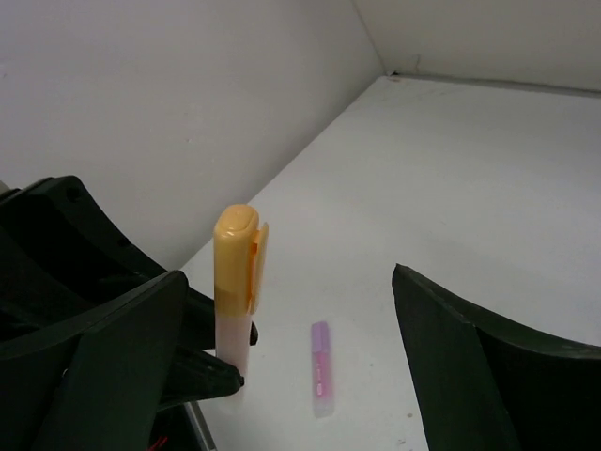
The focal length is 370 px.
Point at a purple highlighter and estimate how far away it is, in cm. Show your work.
Location: (320, 331)
Endpoints: (321, 321), (323, 416)
Size in pixels = sqrt((323 - 321)**2 + (416 - 321)**2) = 95 px
Physical size ~ 11.8 cm
Depth = focal length * physical size / size in pixels = 370 * 11.8 / 95 = 46.0 cm
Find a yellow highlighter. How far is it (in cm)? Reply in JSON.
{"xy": [238, 240], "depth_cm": 13.3}
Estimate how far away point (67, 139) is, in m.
0.625
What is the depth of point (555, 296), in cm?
38.1
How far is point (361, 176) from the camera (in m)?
0.662
